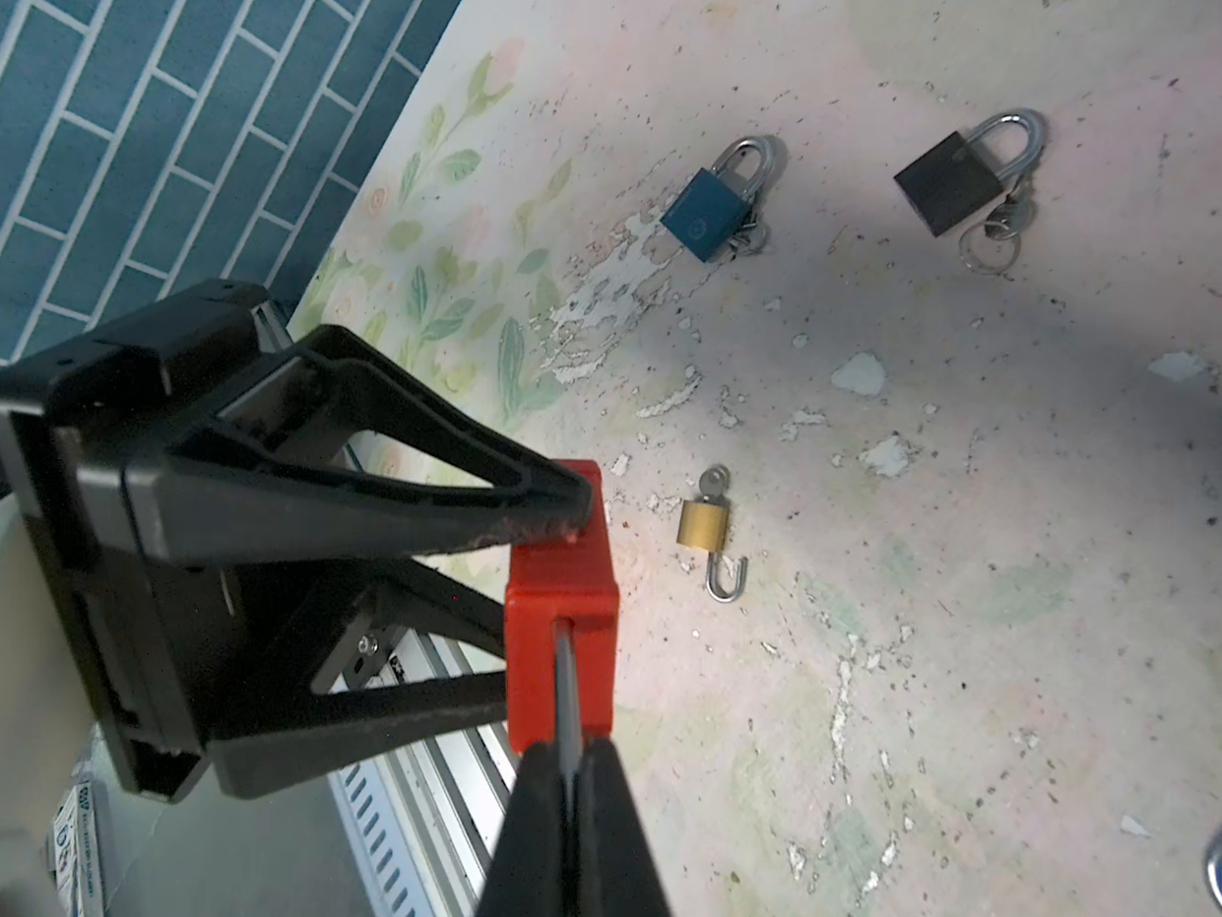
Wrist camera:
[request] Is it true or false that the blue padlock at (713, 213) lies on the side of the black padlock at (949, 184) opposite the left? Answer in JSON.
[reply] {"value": "false"}
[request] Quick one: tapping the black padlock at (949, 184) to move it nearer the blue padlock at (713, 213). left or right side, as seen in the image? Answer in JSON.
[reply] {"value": "right"}
